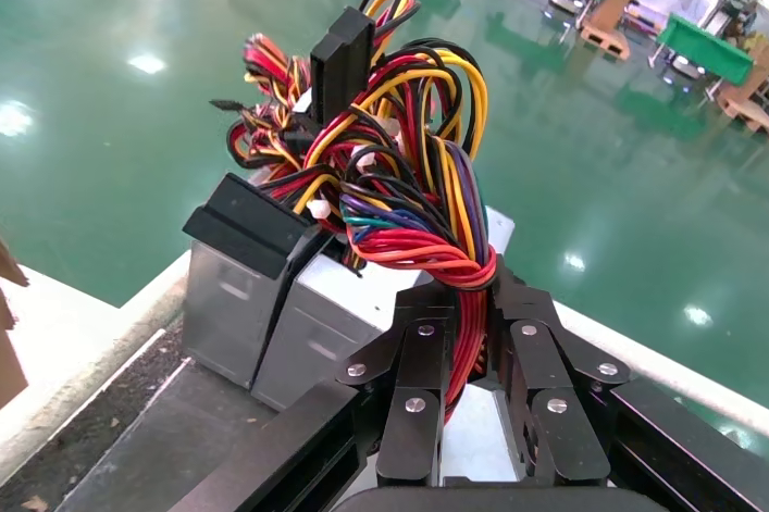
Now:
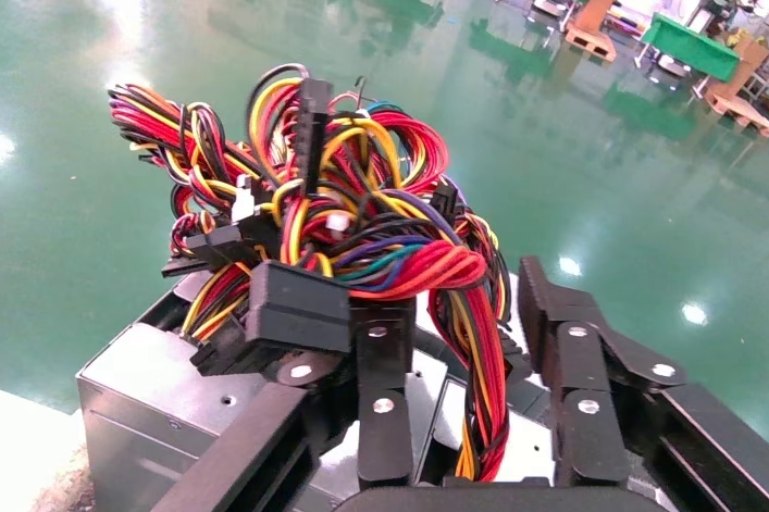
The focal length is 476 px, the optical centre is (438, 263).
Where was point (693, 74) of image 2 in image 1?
[707, 76]
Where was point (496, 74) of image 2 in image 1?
[510, 69]
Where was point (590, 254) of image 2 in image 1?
[594, 250]
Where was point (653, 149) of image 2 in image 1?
[662, 149]
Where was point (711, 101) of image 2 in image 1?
[723, 104]
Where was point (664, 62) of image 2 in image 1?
[678, 63]
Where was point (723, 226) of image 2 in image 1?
[725, 226]
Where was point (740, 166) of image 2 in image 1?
[749, 171]
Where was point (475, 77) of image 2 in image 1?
[489, 70]
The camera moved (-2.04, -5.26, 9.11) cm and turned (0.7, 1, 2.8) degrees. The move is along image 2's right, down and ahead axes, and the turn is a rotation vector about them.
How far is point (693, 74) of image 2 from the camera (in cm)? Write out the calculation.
Match in image 1: (707, 76)
Lens distortion: small
Without the rotation = (707, 76) rotated by (-0.7, -1, -2.8) degrees = (686, 72)
Parallax in x = 686 - 693 = -7 px, too small to triangulate
Estimated depth ~ 513.2 cm
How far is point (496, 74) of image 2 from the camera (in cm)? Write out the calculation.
Match in image 1: (510, 69)
Lens distortion: small
Without the rotation = (510, 69) rotated by (-0.7, -1, -2.8) degrees = (492, 73)
Parallax in x = 492 - 496 = -4 px, too small to triangulate
Estimated depth ~ 344.7 cm
